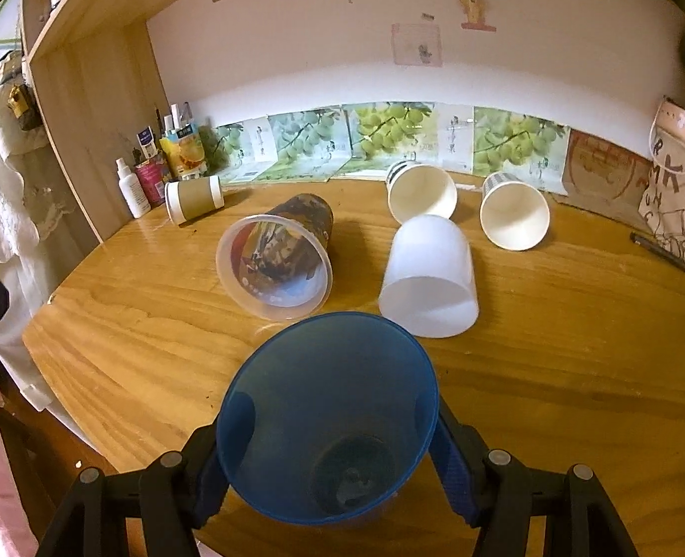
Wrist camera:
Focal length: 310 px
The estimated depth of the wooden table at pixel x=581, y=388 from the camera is 0.158 metres.
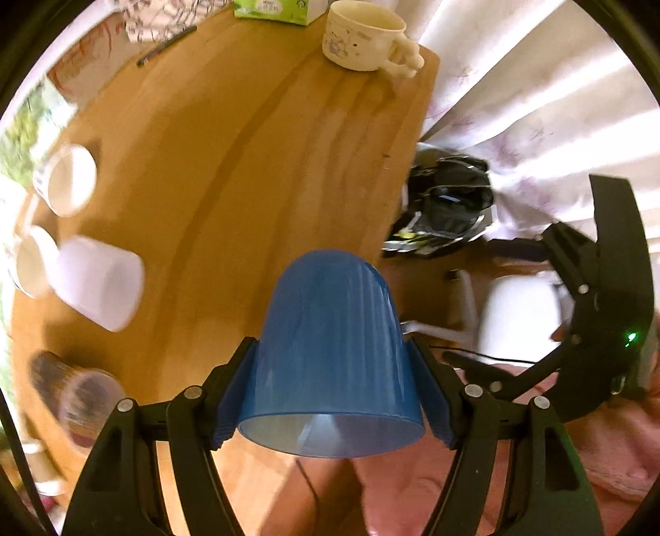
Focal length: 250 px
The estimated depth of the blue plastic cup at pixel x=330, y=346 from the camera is 0.089 metres.
